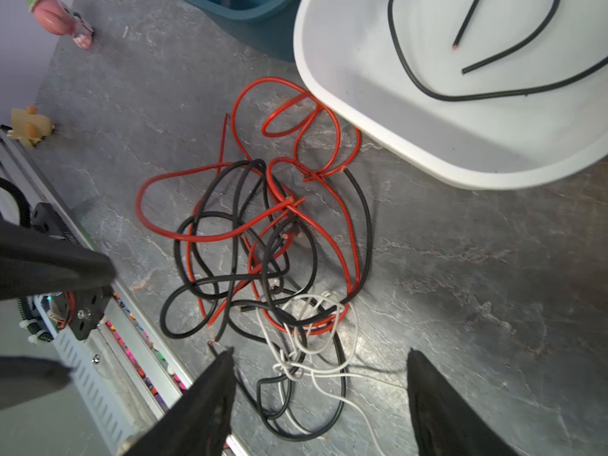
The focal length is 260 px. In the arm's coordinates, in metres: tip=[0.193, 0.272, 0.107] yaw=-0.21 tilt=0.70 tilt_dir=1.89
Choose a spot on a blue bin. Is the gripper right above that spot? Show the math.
Blue bin: pixel (258, 21)
Where the gripper would land: (369, 310)
Error right in the image: about -0.053 m
Error up in the image: about 0.178 m
Image right, in the arm's axes = (cos(yaw), sin(yaw)) = (cos(-0.21), sin(-0.21)) = (0.978, -0.208)
Image up, in the arm's axes = (-sin(yaw), cos(yaw)) = (0.208, 0.978)
Move = error right * image right + error up * image up = -0.053 * (0.978, -0.208) + 0.178 * (0.208, 0.978) = (-0.015, 0.185) m
New position = tip + move = (0.193, 0.272) + (-0.015, 0.185) = (0.178, 0.457) m
Length of the move = sqrt((-0.015)^2 + 0.185^2) = 0.186 m
Lined up (within 0.02 m)? 0.186 >= 0.02, so no
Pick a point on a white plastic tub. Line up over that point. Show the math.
White plastic tub: pixel (519, 141)
Where the gripper would land: (369, 310)
Error right in the image: about 0.095 m
Error up in the image: about 0.101 m
Image right, in the arm's axes = (cos(yaw), sin(yaw)) = (cos(-0.21), sin(-0.21)) = (0.978, -0.208)
Image up, in the arm's axes = (-sin(yaw), cos(yaw)) = (0.208, 0.978)
Move = error right * image right + error up * image up = 0.095 * (0.978, -0.208) + 0.101 * (0.208, 0.978) = (0.114, 0.079) m
New position = tip + move = (0.193, 0.272) + (0.114, 0.079) = (0.307, 0.351) m
Length of the move = sqrt(0.114^2 + 0.079^2) = 0.139 m
Lined up already (within 0.02 m)? 0.139 >= 0.02, so no
